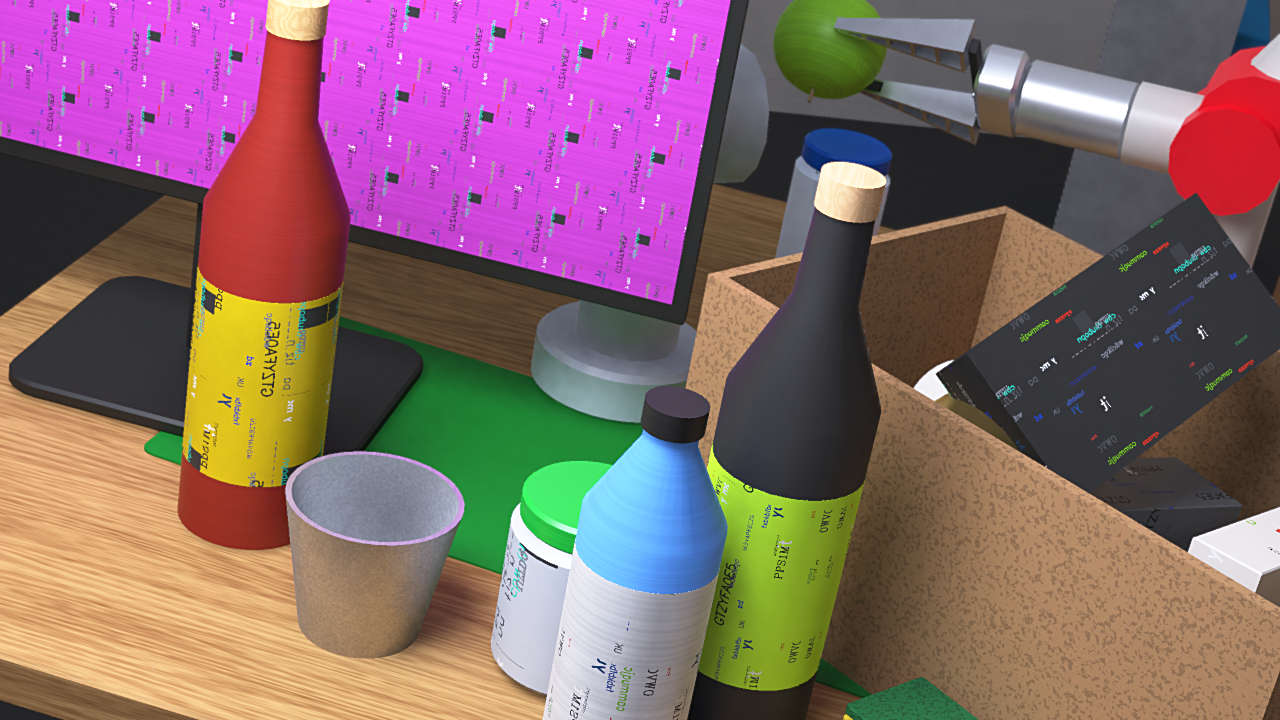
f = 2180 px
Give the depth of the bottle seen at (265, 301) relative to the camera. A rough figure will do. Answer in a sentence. The bottle seen at (265, 301) sits 111 cm from the camera.
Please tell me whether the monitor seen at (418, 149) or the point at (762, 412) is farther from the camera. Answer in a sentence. In this photo, of the monitor seen at (418, 149) and the point at (762, 412), the more distant one is the monitor seen at (418, 149).
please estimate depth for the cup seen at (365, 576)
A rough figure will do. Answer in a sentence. The depth of the cup seen at (365, 576) is 108 cm.
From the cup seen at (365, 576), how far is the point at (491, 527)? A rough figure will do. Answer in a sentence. A string stretched from the cup seen at (365, 576) to the point at (491, 527) would measure 17 cm.
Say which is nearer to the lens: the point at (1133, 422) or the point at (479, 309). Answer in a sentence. Out of the point at (1133, 422) and the point at (479, 309), closest to the camera is the point at (1133, 422).
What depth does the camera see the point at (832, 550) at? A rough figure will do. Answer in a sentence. Relative to the camera, the point at (832, 550) sits at a depth of 105 cm.
